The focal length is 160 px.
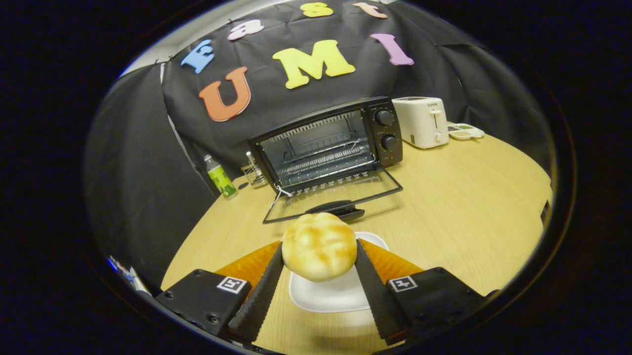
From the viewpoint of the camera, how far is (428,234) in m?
0.182

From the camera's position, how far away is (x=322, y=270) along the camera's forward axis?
3.96 inches

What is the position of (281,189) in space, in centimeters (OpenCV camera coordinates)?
(-9.8, 2.7, 39.2)

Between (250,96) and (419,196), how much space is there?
32.20 inches

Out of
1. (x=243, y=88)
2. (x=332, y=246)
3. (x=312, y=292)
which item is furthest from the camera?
(x=243, y=88)

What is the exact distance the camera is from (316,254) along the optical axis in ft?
0.360

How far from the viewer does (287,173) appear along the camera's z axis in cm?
44.2

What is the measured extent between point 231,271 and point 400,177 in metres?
0.366

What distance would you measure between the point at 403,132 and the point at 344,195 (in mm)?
310

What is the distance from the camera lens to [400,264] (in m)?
0.086

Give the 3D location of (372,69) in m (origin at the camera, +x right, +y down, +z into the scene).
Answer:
(0.256, -0.628, 0.554)

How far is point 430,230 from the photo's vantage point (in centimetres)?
18.6

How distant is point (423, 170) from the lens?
32.3cm

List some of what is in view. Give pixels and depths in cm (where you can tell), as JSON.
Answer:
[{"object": "white pop-up toaster", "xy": [423, 121], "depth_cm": 32.9}, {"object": "round golden bread bun", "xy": [318, 245], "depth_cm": 11.6}, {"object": "small wire holder", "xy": [253, 172]}, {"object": "green-labelled bottle", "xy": [220, 177], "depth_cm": 49.9}, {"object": "black toaster oven", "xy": [328, 142], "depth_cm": 54.8}, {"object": "small white dish", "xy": [464, 131]}]

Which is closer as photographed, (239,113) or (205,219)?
(205,219)

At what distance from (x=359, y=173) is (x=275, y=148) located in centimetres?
23.7

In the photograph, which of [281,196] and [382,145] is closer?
[382,145]

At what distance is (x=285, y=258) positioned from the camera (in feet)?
0.382
